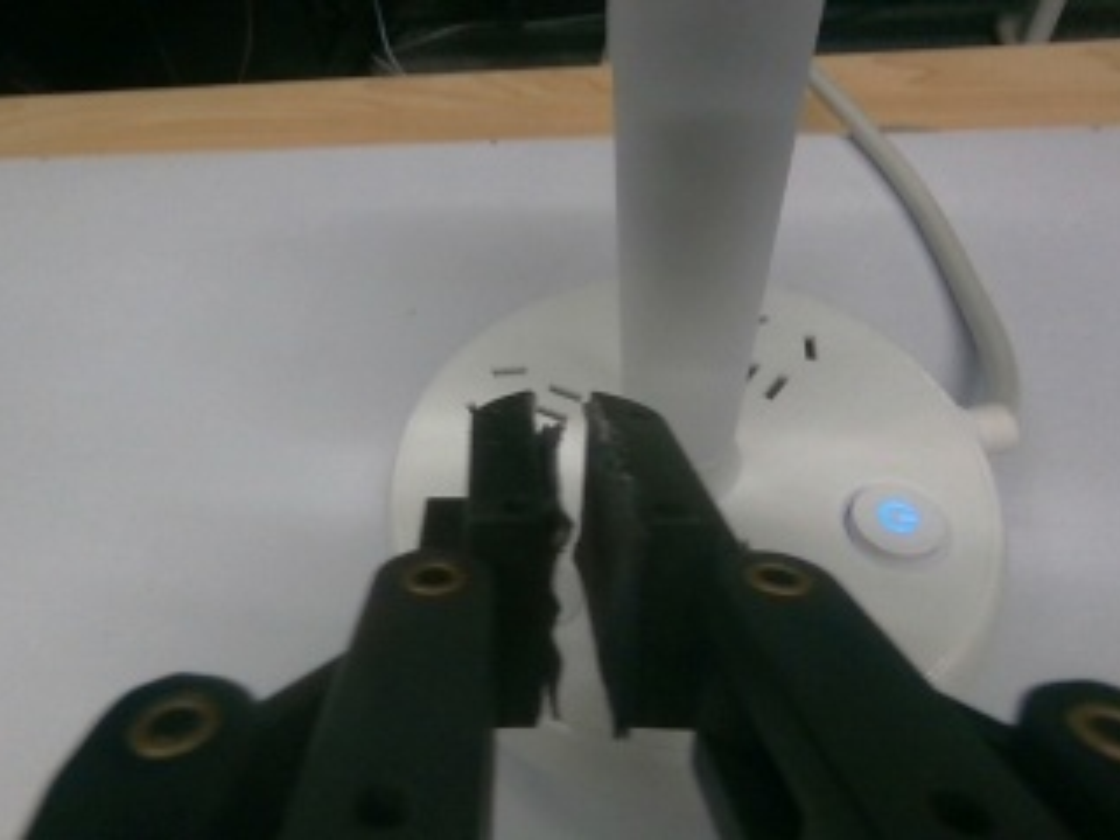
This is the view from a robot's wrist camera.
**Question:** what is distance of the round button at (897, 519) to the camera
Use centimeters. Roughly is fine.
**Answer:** It's 13 centimeters away.

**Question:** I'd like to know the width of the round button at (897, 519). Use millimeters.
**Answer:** About 16 millimeters.

